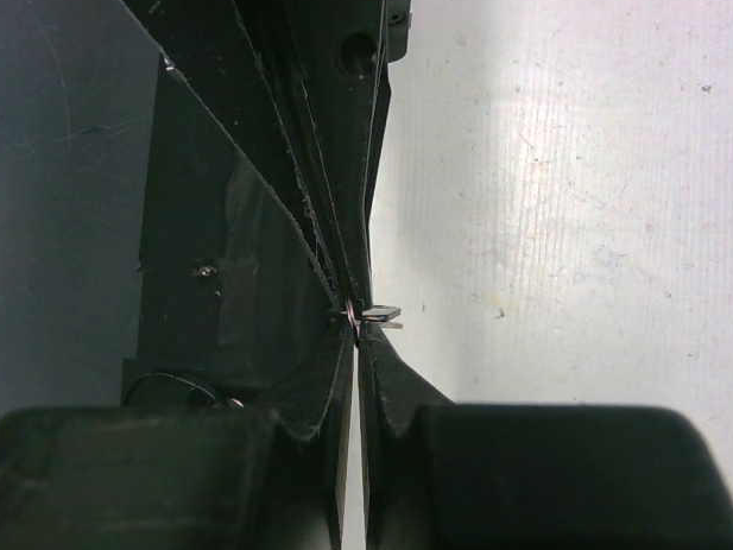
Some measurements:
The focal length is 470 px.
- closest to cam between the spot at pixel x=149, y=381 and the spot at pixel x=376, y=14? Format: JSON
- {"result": "spot at pixel x=376, y=14"}
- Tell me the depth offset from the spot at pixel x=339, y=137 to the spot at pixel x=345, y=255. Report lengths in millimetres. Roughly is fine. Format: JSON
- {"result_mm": 23}
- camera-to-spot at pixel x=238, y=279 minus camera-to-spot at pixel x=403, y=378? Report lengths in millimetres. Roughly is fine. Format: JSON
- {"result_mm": 238}
